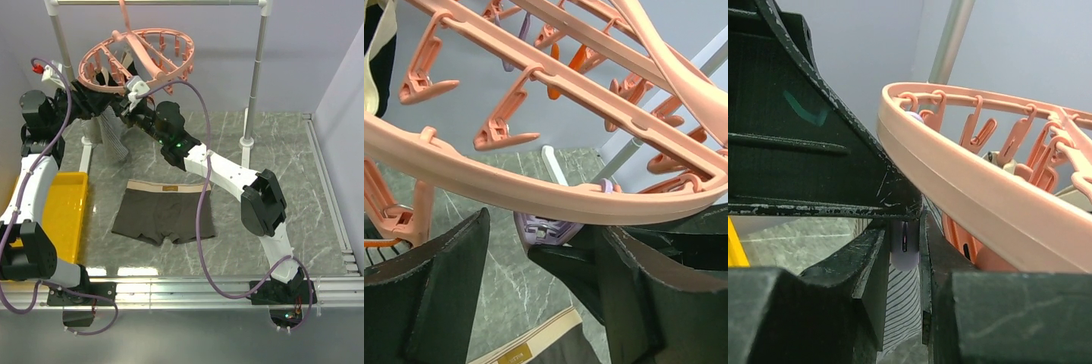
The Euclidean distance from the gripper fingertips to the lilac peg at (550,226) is 8 mm.
